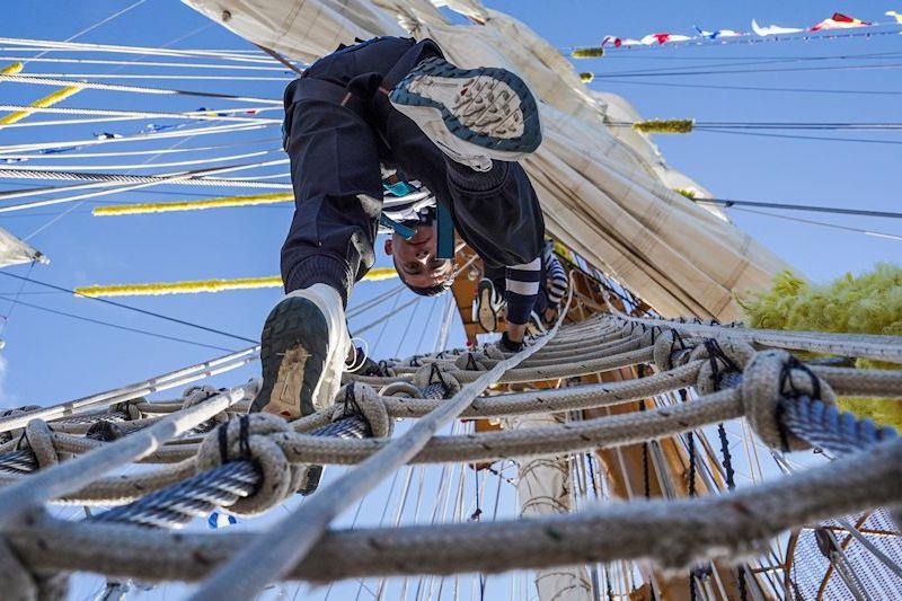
Question: How far into the scene is the navy blue trousers, counting from the camera?
Answer: About 7.5 ft

Question: what length is the sneaker with thick sole at (470, 112)
Answer: About 0.9 ft

Question: Find the depth of the sneaker with thick sole at (470, 112).
Answer: About 6.2 ft

Question: What's the length of the vector from the navy blue trousers at (356, 173) to the sneaker with thick sole at (470, 112)?
Answer: About 1.5 ft

